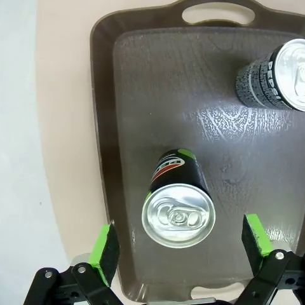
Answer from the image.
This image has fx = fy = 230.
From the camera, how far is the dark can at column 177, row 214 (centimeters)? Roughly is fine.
15
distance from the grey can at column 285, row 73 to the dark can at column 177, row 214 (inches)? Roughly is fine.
5
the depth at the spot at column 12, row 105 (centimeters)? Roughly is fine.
27
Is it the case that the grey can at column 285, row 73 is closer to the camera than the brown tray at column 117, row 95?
Yes.
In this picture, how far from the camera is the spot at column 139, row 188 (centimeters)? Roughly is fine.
28
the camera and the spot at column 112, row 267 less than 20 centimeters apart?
Yes.
